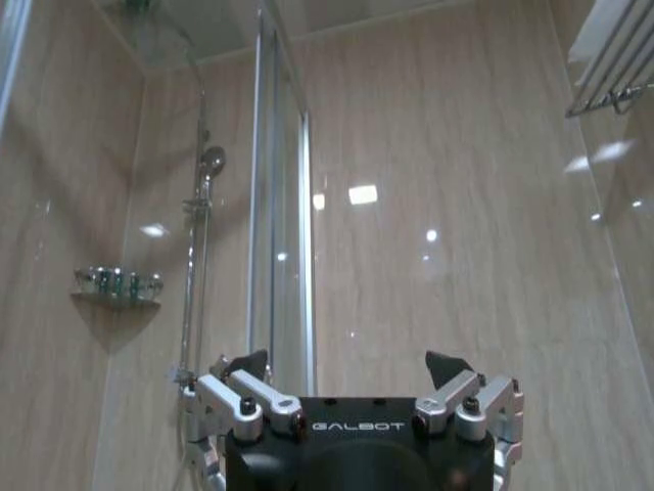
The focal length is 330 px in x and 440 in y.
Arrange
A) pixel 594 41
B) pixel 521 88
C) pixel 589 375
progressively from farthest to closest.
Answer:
pixel 521 88 > pixel 589 375 > pixel 594 41

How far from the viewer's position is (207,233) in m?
1.446

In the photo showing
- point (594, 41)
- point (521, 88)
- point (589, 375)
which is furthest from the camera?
point (521, 88)

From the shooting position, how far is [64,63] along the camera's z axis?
1.294 metres

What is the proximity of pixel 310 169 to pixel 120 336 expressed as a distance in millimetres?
967

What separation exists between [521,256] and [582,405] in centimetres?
41.2

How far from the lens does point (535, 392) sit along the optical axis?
43.46 inches

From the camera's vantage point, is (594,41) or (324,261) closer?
(594,41)

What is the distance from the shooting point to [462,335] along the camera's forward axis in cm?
119.9

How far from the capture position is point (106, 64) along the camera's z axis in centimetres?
150.1

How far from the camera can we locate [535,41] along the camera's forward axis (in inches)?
56.11

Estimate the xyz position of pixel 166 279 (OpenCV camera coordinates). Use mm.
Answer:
(-705, 86, 1443)

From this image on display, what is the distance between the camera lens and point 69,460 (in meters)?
1.197

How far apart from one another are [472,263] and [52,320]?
152.8 cm

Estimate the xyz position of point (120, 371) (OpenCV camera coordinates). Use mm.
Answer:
(-860, 367, 1368)

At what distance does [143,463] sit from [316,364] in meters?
0.716

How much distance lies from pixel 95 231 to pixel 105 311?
0.253m

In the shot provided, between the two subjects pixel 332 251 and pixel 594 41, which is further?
pixel 332 251

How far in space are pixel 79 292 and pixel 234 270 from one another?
0.570 m

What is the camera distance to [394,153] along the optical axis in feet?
4.616

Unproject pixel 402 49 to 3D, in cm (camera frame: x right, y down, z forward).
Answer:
(34.1, -70.6, 153.1)

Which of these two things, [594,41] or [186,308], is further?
[186,308]

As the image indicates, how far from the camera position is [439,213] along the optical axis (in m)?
1.316
